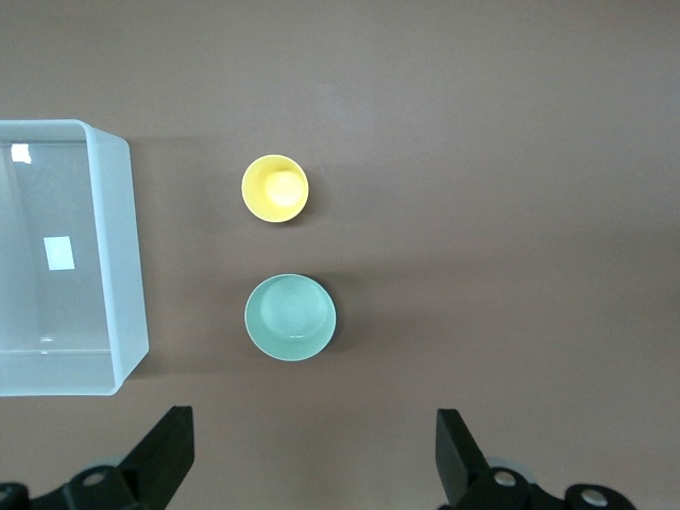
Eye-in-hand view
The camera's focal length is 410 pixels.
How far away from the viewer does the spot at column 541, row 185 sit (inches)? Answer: Around 22 in.
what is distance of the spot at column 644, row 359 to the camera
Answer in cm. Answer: Roughly 61 cm.
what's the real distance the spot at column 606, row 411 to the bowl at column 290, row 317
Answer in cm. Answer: The distance is about 50 cm.
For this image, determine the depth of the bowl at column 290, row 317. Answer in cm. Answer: Maybe 59 cm.
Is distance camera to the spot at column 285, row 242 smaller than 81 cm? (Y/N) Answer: Y
